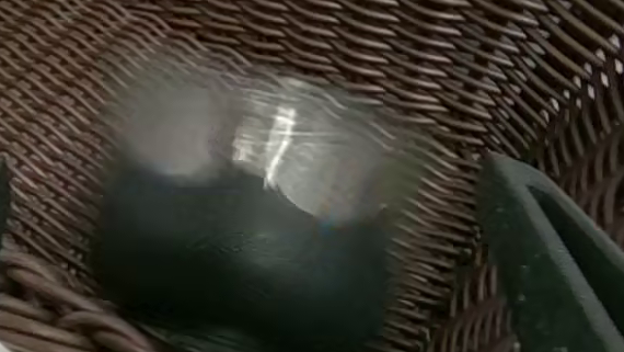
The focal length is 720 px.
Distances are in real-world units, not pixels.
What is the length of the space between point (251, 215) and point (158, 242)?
37mm

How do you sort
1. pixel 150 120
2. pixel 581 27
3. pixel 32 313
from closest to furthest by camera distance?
pixel 32 313 < pixel 581 27 < pixel 150 120

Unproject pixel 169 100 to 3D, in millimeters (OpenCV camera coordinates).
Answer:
(-61, -32, 300)

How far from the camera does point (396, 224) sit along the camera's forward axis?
0.277 metres

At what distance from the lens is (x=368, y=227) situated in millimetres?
275

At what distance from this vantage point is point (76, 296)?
136 millimetres

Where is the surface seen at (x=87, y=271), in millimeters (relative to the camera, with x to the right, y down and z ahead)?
(-79, 33, 241)

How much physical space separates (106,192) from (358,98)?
0.373ft

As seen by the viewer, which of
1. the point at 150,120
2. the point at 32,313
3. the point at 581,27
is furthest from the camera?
the point at 150,120

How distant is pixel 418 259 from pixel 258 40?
0.387 ft

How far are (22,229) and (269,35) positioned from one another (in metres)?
0.134

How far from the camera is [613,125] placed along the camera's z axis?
0.219 metres

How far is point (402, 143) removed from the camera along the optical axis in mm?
300

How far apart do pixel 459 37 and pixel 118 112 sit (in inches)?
5.33

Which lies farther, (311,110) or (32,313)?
(311,110)

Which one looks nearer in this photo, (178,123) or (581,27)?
(581,27)

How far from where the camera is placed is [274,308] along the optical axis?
0.802ft

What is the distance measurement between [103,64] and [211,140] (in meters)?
0.063

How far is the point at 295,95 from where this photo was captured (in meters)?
0.311

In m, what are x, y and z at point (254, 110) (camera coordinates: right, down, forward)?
(-0.025, -0.028, 0.304)

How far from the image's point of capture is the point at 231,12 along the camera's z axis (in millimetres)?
312

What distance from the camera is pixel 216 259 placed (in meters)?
0.254
